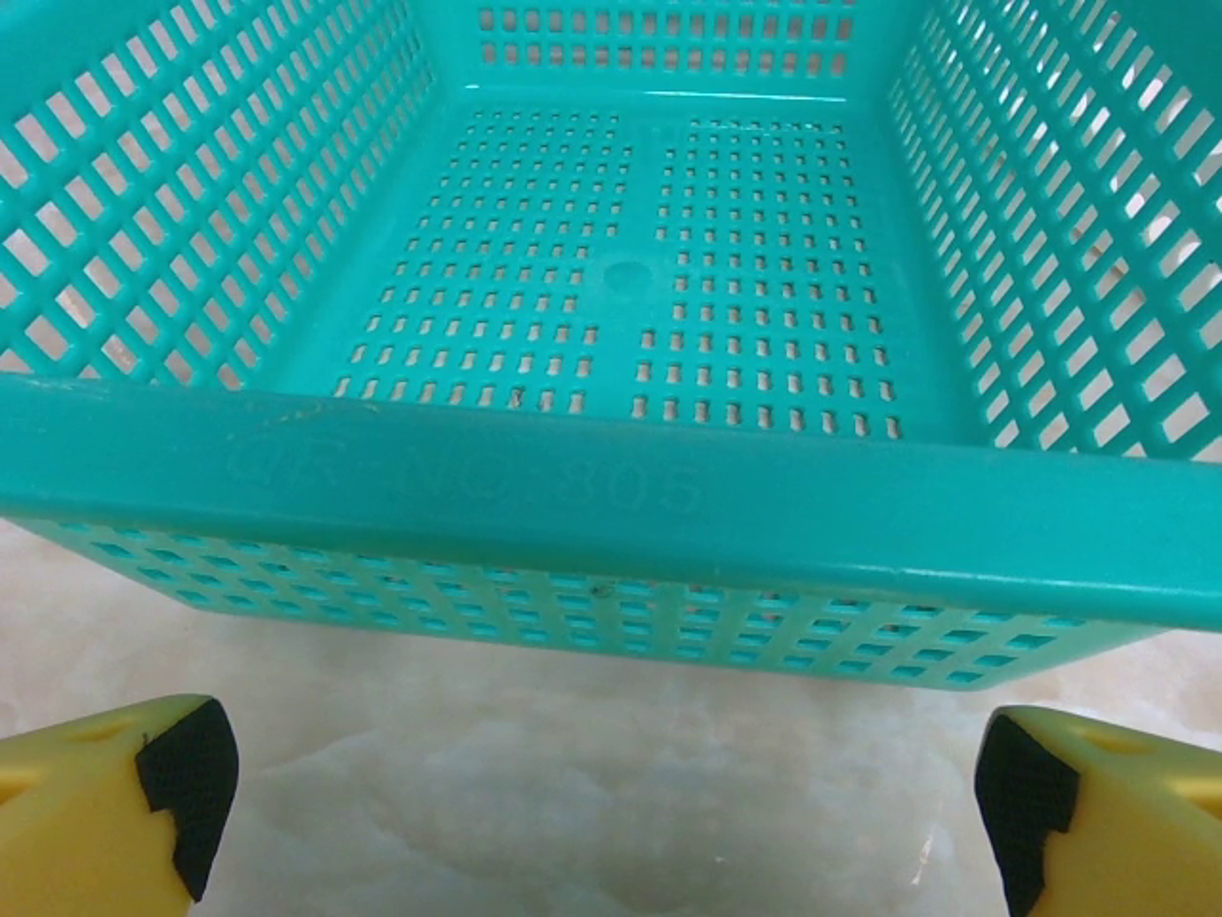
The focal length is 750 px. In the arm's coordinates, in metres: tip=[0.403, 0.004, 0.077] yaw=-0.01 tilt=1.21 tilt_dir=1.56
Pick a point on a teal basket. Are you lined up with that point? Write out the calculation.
Teal basket: pixel (774, 335)
Going straight down, the gripper lands at: (604, 739)
Gap right in the picture ~ 0.053 m
Gap up in the picture ~ 0.153 m
Picture right, in the arm's axes = (cos(yaw), sin(yaw)) = (cos(-0.01), sin(-0.01)) = (1.000, -0.010)
Picture up, in the arm's axes = (-sin(yaw), cos(yaw)) = (0.010, 1.000)
Move = gap right * picture right + gap up * picture up = 0.053 * (1.000, -0.010) + 0.153 * (0.010, 1.000) = (0.055, 0.152) m
Target = tip + move = (0.403, 0.004) + (0.055, 0.152) = (0.458, 0.156) m
Length of the move = sqrt(0.055**2 + 0.152**2) = 0.162 m
Lined up (within 0.02 m)? 0.162 >= 0.02, so no
